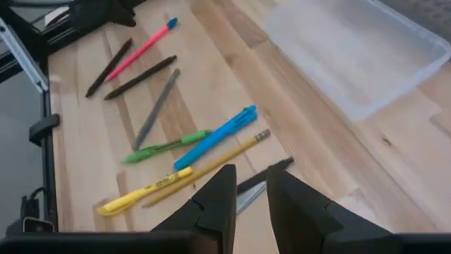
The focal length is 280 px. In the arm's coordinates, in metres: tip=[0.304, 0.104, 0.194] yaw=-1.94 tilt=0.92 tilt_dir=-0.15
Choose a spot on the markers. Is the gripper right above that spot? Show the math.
Markers: pixel (199, 147)
Where the gripper would land: (291, 245)
Gap right in the image ≈ -0.105 m
Gap up in the image ≈ 0.124 m
Image right, in the arm's axes = (cos(yaw), sin(yaw)) = (cos(-1.94), sin(-1.94)) = (-0.361, -0.933)
Image up, in the arm's axes = (-sin(yaw), cos(yaw)) = (0.933, -0.361)
Move = gap right * image right + gap up * image up = -0.105 * (-0.361, -0.933) + 0.124 * (0.933, -0.361) = (0.154, 0.053) m
Target = tip + move = (0.304, 0.104) + (0.154, 0.053) = (0.458, 0.157) m
Length of the move = sqrt(0.154^2 + 0.053^2) = 0.163 m
Lined up (within 0.02 m)? 0.163 >= 0.02, so no
